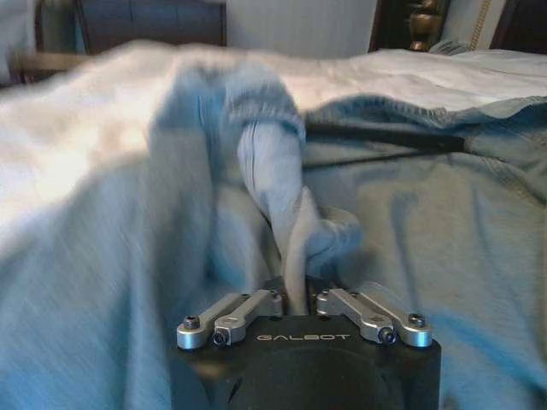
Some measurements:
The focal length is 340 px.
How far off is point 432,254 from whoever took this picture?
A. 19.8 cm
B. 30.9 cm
B
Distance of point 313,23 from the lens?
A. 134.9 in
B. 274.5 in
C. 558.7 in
A
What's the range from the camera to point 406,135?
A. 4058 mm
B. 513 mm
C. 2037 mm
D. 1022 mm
B
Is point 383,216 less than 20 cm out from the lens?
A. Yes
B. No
B
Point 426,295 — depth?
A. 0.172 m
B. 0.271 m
B
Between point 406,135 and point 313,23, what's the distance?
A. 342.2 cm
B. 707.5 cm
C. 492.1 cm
A
